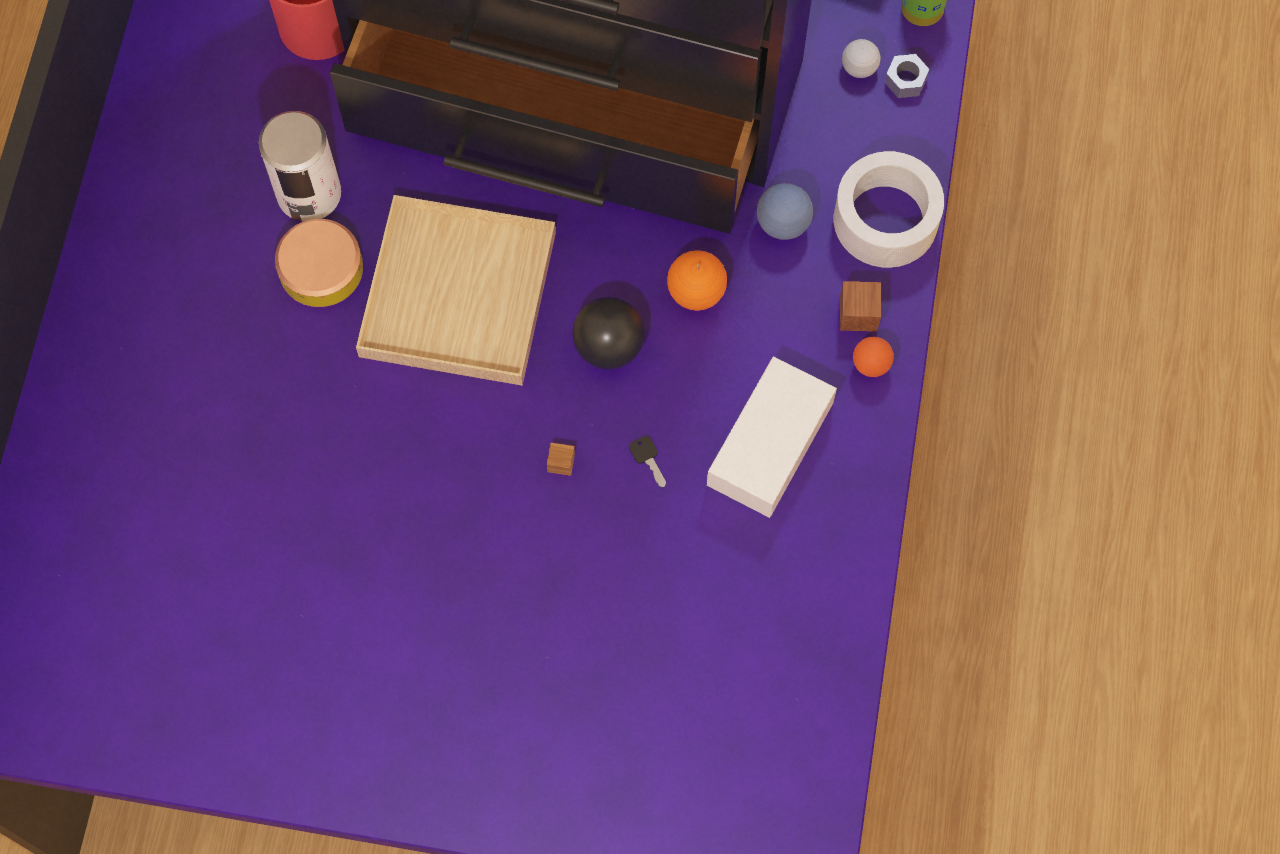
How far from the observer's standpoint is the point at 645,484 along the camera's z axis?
6.982 feet

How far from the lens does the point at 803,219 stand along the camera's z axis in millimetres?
2177

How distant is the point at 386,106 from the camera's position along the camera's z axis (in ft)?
7.095

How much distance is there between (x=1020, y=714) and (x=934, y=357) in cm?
48.1

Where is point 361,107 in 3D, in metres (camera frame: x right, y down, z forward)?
(-0.279, -0.320, 2.181)

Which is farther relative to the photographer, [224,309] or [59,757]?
[224,309]

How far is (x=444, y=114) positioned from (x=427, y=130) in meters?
0.050

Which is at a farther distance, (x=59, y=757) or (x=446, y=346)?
(x=446, y=346)

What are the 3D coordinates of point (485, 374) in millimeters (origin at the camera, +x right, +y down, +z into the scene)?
(-153, -52, 2153)

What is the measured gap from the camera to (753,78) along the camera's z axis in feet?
6.609

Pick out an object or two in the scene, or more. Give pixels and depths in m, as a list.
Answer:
- block (560,459): 2.112 m

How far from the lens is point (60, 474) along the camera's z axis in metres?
2.131

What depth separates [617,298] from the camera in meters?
2.138

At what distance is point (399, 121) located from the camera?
2186 mm

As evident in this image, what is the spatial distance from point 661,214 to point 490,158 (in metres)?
0.182

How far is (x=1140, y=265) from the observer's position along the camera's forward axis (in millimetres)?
2894

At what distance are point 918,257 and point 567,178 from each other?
14.34 inches
